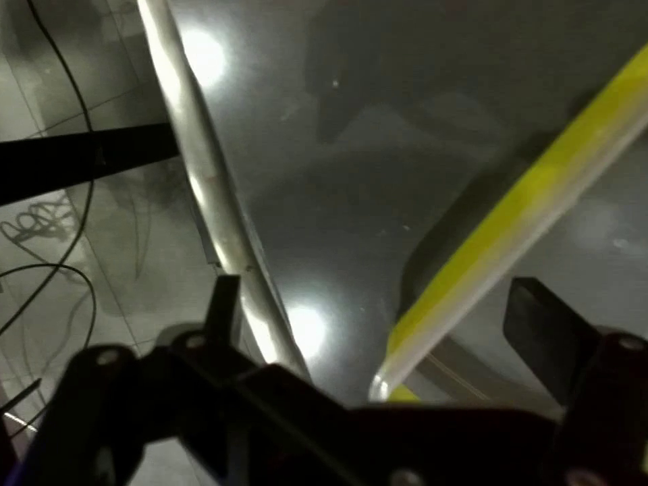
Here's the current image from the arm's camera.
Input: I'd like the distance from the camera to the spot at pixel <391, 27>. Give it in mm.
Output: 221 mm.
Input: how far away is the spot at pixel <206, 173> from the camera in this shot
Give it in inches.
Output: 13.3 in.
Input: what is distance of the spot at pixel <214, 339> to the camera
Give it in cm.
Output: 11.6 cm.
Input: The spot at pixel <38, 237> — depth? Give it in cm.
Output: 131.3 cm.
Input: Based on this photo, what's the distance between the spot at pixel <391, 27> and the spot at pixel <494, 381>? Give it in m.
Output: 0.179 m.
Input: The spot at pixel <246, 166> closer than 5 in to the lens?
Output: No.
